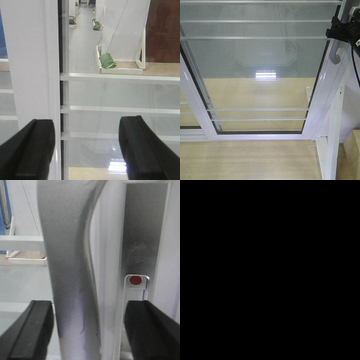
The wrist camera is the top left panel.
The white upright frame member at (31, 60) and the spot at (175, 171) differ in depth, and the closer of them is the spot at (175, 171).
Of the spot at (65, 55) and the spot at (44, 159), the lower depth value goes to the spot at (44, 159).
Along the camera's viewing axis, the spot at (38, 101) is 32.8 centimeters out.
Seen from the camera, the spot at (28, 19) lies at a depth of 26.4 centimeters.
